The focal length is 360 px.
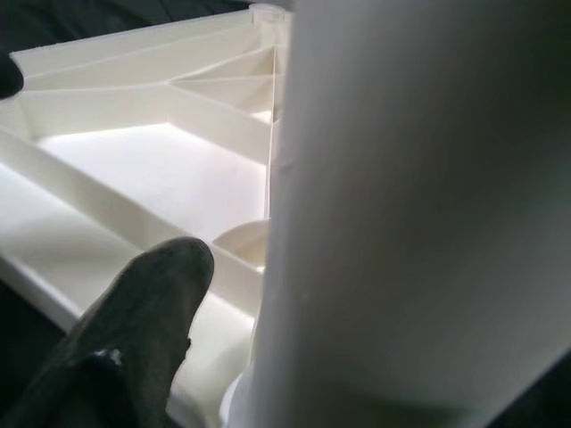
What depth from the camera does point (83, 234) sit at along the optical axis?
164mm

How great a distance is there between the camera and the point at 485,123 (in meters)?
0.07

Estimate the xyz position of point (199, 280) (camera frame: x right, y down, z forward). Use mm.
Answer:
(-20, 17, 84)

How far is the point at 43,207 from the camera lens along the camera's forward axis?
176mm

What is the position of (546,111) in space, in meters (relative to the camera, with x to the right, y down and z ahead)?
(0.051, -0.019, 0.070)

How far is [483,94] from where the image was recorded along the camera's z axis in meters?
0.07

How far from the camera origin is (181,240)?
0.300ft

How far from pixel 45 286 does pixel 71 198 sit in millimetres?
55

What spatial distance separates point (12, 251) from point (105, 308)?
4.78 inches

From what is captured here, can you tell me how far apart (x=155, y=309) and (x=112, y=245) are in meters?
0.11

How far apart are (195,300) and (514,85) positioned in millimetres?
81

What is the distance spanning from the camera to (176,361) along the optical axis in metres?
0.07

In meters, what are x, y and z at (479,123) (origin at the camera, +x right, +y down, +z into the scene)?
(0.039, -0.018, 0.073)

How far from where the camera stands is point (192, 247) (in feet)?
0.29

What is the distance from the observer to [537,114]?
0.07 metres

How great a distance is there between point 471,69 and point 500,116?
0.01m

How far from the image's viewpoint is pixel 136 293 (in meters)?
0.07
